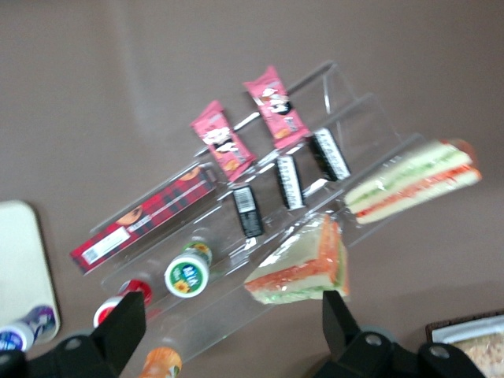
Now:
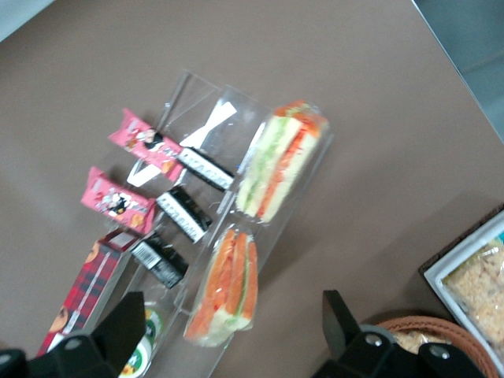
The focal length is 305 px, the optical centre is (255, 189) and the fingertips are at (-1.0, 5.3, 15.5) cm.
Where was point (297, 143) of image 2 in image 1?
[453, 174]
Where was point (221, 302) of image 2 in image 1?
[325, 269]
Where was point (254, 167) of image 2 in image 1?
[392, 175]
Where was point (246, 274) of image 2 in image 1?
[342, 257]
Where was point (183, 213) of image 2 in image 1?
[293, 180]
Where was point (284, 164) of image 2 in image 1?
[426, 185]
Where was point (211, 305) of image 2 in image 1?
[314, 268]
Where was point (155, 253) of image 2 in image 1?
[252, 202]
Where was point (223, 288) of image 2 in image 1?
[331, 259]
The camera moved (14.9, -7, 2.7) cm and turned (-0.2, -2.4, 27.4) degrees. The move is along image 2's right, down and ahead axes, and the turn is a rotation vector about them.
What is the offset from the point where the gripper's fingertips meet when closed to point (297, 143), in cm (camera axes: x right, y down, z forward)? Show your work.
In image 1: (453, 174)
Lens distortion: small
Without the rotation = (453, 174) rotated by (0.2, 2.4, -27.4) degrees = (441, 78)
Parallax in x = 441 - 297 = 144 px
Pixels from centre = 441 - 255 = 186 px
Depth = (focal length × move right - pixels from centre × move ahead) / parallax = (305 × 14.9 - 186 × 2.7) / 144 = (4544.5 - 502.2) / 144 = 4042.3 / 144 = 28.1 cm
Right of the camera = (x - centre x) × depth / focal length = (297 - 255) × 28.1 / 305 = 3.9 cm
Down from the camera = (y - centre y) × depth / focal length = (143 - 189) × 28.1 / 305 = -4.2 cm
From the fingertips = (right, down, depth) - fingertips = (3.9, -4.2, 28.1) - (-1.0, 5.3, 15.5) = (4.9, -9.5, 12.6) cm
Between the fingers? no
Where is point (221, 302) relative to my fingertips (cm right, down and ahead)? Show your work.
In image 1: (325, 269)
Lens distortion: small
Without the rotation = (325, 269) rotated by (0.2, 2.4, -27.4) degrees = (367, 224)
Parallax in x = 367 - 221 = 146 px
Pixels from centre = 367 - 255 = 112 px
Depth = (focal length × move right - pixels from centre × move ahead) / parallax = (305 × 14.9 - 112 × 2.7) / 146 = (4544.5 - 302.4) / 146 = 4242.1 / 146 = 29.1 cm
Right of the camera = (x - centre x) × depth / focal length = (221 - 255) × 29.1 / 305 = -3.2 cm
Down from the camera = (y - centre y) × depth / focal length = (302 - 189) × 29.1 / 305 = 10.8 cm
From the fingertips = (right, down, depth) - fingertips = (-3.2, 10.8, 29.1) - (-1.0, 5.3, 15.5) = (-2.2, 5.5, 13.6) cm
Between the fingers? no
